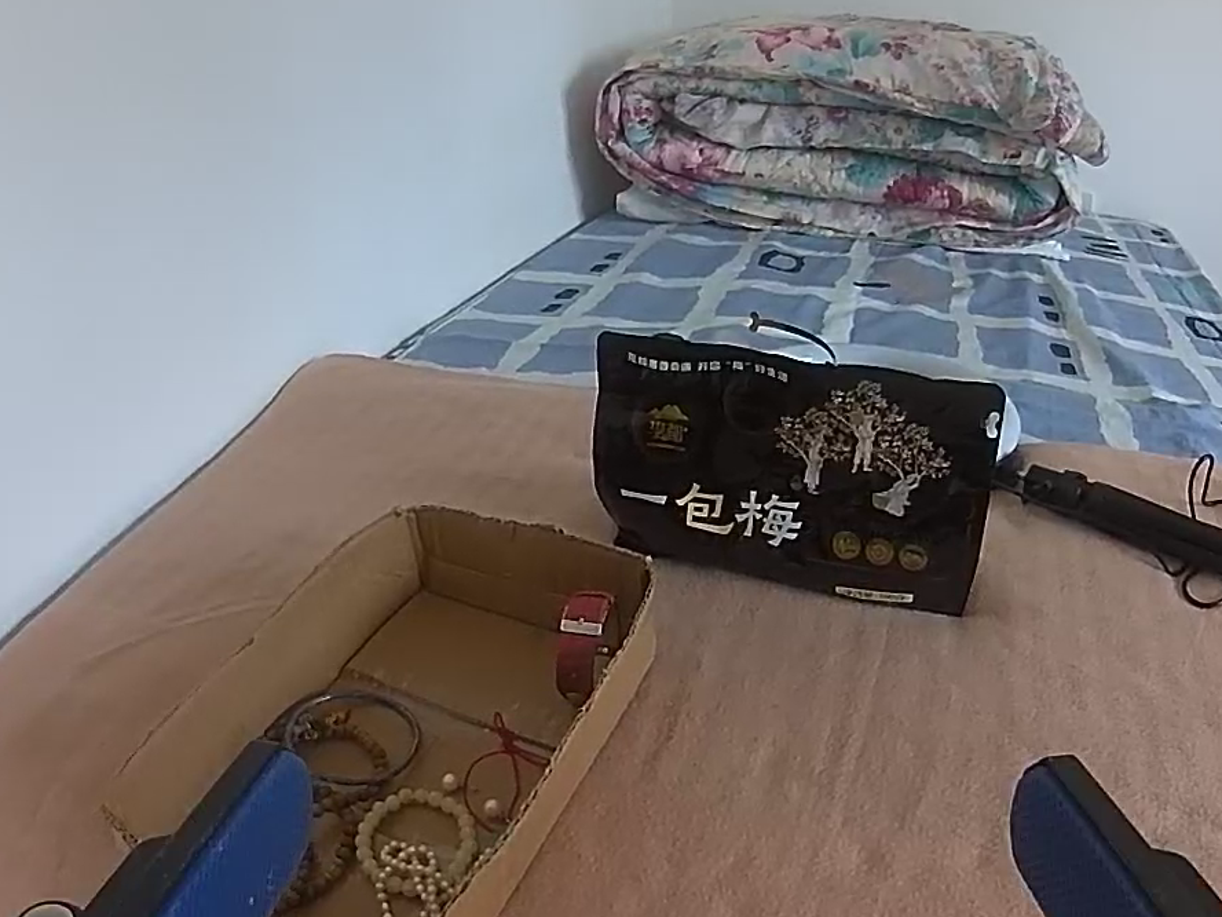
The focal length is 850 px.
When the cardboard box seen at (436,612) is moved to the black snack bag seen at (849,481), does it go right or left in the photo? right
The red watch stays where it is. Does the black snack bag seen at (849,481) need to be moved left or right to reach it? left
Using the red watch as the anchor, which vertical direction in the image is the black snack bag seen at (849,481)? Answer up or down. up
